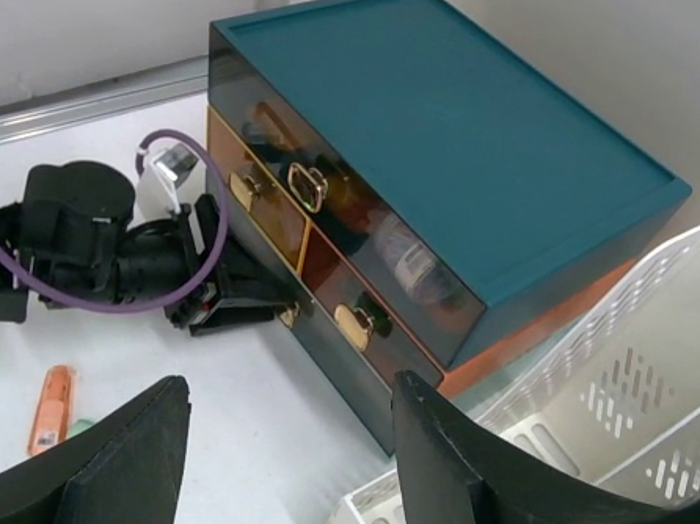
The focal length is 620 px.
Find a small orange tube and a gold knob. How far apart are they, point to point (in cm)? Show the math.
Small orange tube: at (52, 419), depth ≈ 50.6 cm
Gold knob: at (357, 322), depth ≈ 47.2 cm
Offset across the image ≈ 25.9 cm
Depth offset = 50.6 - 47.2 = 3.4 cm
Distance = √(offset across the image² + depth offset²) = √(25.9² + 3.4²) = 26.1 cm
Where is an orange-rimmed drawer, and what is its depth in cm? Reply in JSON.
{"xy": [272, 209], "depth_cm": 53.5}
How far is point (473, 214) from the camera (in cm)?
40.8
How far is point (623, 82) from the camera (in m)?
0.52
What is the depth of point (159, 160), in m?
0.54
